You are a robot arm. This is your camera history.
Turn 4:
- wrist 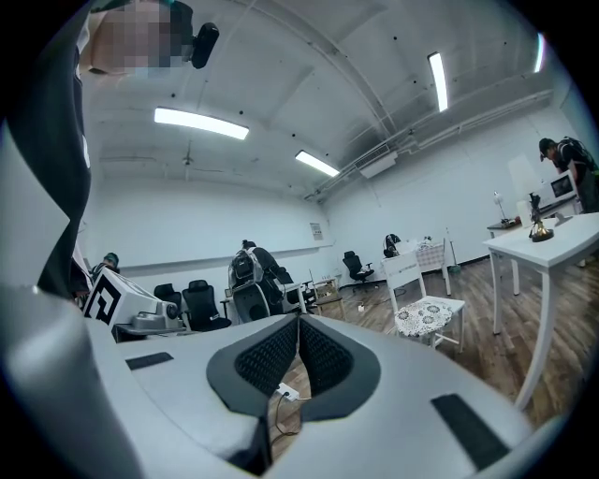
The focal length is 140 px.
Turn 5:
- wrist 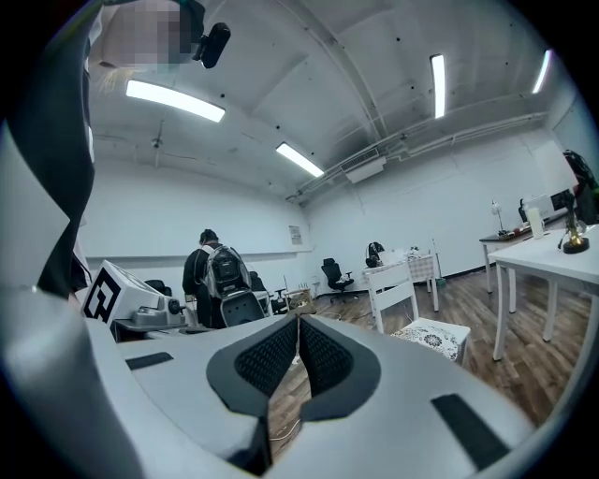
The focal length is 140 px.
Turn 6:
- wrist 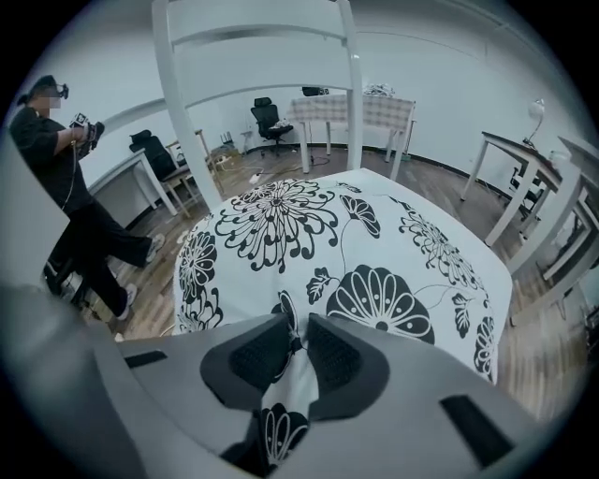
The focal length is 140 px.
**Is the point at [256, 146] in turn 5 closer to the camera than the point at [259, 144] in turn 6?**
yes

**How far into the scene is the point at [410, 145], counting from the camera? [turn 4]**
about 231 cm

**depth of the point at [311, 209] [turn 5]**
about 455 cm

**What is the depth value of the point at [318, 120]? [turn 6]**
about 100 cm

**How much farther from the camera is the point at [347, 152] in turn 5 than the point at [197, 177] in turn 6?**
286 cm

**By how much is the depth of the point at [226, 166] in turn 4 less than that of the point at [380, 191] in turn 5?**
66 cm

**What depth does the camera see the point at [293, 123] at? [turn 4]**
about 215 cm

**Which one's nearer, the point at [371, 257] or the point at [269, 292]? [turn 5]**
the point at [371, 257]

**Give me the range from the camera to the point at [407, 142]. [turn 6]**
about 166 cm

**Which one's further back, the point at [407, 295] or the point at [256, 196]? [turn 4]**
the point at [256, 196]

